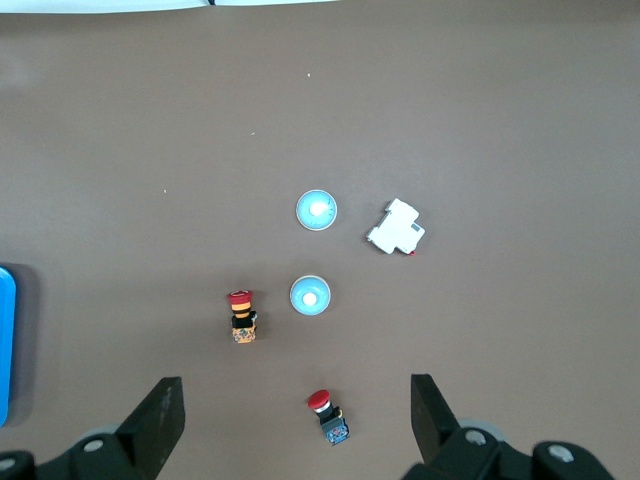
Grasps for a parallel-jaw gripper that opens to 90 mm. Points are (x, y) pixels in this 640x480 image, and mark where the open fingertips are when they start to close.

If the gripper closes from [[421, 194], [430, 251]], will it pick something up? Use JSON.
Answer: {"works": false, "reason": "slips"}

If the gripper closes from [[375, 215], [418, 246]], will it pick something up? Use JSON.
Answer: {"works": true}

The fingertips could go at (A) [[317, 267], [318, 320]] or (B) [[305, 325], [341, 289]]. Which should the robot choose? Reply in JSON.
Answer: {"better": "A", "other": "slips"}

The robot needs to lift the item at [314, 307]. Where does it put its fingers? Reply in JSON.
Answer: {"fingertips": [[285, 290], [335, 297]]}

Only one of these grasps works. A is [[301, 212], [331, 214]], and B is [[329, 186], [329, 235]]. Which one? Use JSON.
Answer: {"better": "B", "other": "too_narrow"}

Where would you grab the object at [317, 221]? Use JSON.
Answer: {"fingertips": [[291, 215], [341, 205]]}

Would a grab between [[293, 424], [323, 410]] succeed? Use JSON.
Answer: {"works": false, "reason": "finger_hits_object"}

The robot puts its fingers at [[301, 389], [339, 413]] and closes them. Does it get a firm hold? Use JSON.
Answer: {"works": false, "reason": "finger_hits_object"}

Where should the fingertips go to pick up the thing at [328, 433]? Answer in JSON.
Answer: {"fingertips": [[314, 421], [345, 404]]}

